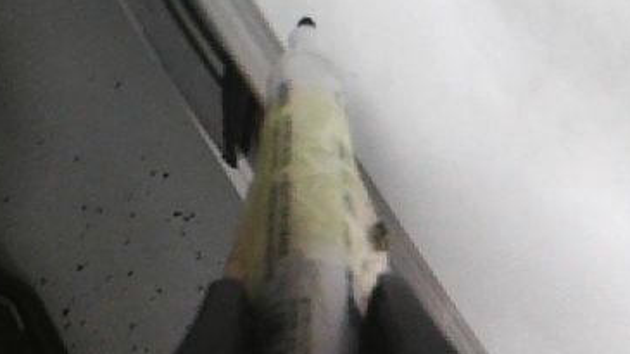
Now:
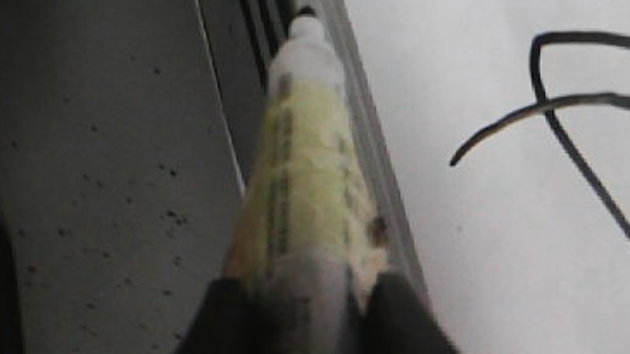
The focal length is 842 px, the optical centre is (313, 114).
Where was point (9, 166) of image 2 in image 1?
[10, 220]
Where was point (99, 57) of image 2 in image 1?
[63, 89]
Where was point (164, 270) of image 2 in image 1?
[191, 270]
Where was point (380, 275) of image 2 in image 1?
on the gripper
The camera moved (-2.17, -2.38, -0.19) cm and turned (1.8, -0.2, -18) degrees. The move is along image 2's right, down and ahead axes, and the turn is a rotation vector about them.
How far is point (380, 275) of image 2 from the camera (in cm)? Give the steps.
In image 1: it moves with the camera, so can't triangulate
Estimated depth ≈ 11.9 cm
